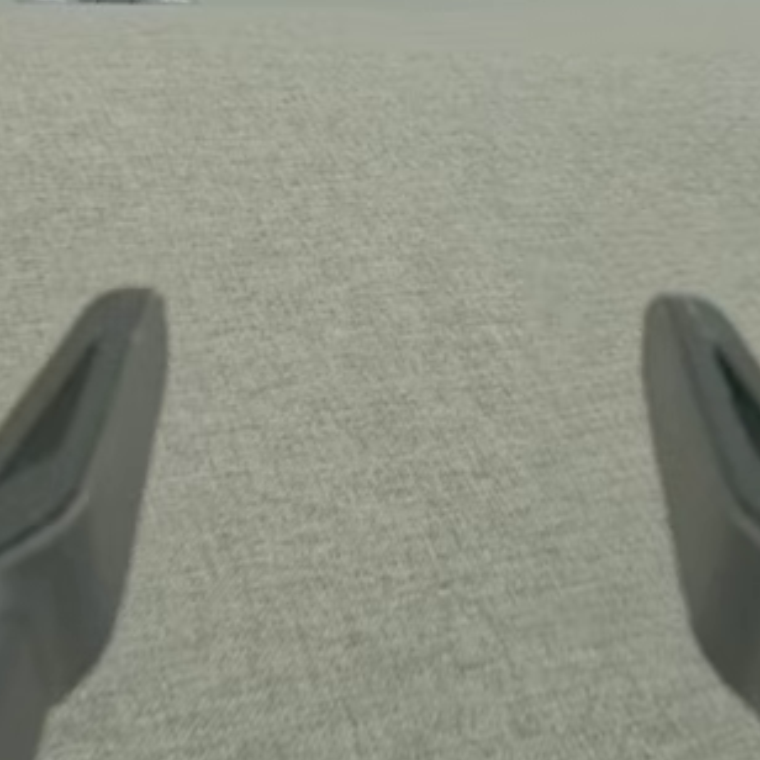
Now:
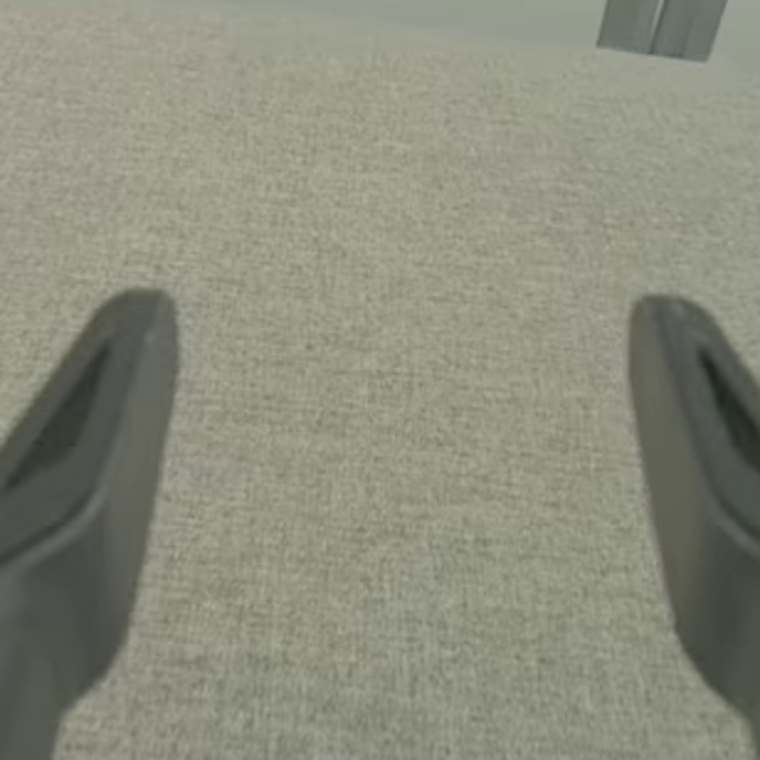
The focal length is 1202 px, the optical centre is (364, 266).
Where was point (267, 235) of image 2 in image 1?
out of view
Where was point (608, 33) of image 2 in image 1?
out of view
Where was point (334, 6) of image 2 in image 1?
out of view
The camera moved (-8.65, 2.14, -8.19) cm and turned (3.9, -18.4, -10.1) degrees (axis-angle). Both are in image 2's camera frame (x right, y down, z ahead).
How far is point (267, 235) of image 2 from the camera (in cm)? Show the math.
In image 1: out of view, so can't triangulate
Estimated depth: about 31.2 cm
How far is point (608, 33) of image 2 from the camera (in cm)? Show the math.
In image 1: out of view, so can't triangulate
Estimated depth: about 77.3 cm
